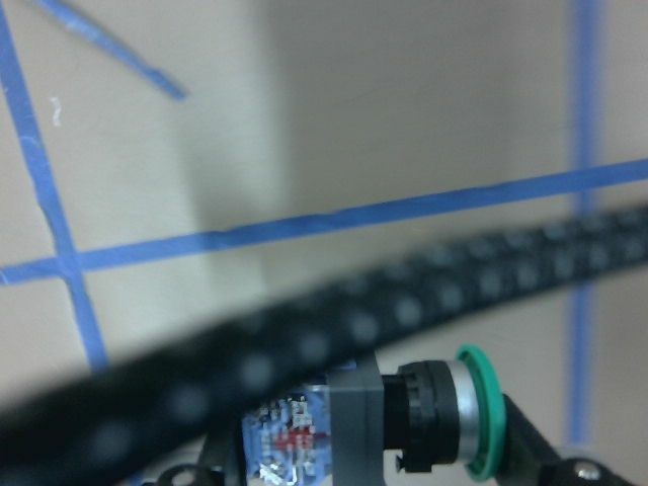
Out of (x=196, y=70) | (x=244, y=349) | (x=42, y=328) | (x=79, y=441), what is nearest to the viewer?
(x=79, y=441)

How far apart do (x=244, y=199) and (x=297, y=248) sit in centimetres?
3.6

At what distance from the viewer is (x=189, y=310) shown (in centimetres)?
24.6

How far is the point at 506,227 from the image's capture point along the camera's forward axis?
243mm

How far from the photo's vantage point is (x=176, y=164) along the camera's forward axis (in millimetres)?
227

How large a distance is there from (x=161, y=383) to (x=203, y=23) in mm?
157

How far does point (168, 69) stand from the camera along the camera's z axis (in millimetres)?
216

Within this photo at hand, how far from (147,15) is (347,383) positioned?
183 millimetres

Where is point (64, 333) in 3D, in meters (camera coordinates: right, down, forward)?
(-0.140, 0.047, 0.250)

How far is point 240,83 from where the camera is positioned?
219mm

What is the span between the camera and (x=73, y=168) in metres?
0.226

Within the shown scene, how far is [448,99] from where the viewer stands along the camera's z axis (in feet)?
0.738

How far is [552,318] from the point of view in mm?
258

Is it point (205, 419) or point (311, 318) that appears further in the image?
point (311, 318)

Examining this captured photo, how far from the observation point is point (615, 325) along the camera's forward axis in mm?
259

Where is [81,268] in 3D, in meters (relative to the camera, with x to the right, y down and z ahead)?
(-0.125, 0.012, 0.239)

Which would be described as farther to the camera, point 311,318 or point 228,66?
point 228,66

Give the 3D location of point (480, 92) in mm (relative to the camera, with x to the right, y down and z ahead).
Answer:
(73, -73, 224)

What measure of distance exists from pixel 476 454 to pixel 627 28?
0.207 metres

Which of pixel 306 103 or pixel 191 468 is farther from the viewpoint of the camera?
pixel 306 103

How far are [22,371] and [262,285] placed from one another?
14.2 centimetres

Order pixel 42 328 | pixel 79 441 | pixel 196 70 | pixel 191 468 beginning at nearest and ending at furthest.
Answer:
pixel 191 468 < pixel 79 441 < pixel 196 70 < pixel 42 328
